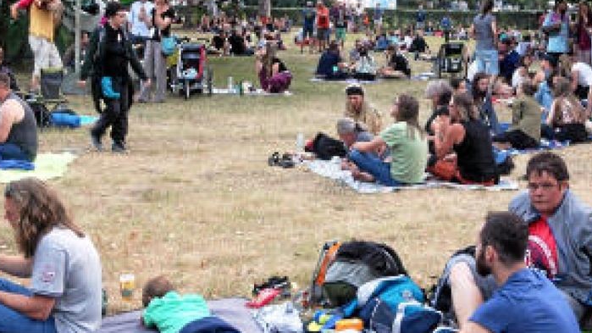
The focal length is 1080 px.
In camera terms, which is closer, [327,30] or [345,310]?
[345,310]

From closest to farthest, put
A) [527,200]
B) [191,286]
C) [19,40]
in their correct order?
[527,200] → [191,286] → [19,40]

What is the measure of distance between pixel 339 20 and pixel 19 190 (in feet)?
130

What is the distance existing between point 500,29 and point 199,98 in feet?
109

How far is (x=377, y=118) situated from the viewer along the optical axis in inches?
477

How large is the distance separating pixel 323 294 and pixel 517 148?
279 inches

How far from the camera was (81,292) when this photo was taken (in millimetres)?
5772

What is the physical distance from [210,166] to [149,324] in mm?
5900

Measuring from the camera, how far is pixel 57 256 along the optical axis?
5570 millimetres

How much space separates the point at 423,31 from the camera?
51.9 meters

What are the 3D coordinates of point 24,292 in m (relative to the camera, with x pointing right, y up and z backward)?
(-1.47, -0.68, -5.97)

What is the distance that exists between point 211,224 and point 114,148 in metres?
4.19

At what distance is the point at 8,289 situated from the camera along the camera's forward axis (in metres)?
6.04

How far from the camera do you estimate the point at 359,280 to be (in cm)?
666

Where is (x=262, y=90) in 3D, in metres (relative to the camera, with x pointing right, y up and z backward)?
(-0.62, 1.44, -20.66)

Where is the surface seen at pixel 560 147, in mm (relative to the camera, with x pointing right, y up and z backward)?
(3369, 240, -13670)

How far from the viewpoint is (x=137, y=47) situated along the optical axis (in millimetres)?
18914

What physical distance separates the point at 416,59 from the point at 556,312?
2831cm

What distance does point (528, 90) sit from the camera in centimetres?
1347

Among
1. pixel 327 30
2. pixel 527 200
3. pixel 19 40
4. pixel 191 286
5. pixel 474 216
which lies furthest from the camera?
pixel 327 30

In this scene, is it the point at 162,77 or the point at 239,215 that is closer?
the point at 239,215

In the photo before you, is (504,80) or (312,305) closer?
(312,305)

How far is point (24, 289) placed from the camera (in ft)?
19.8
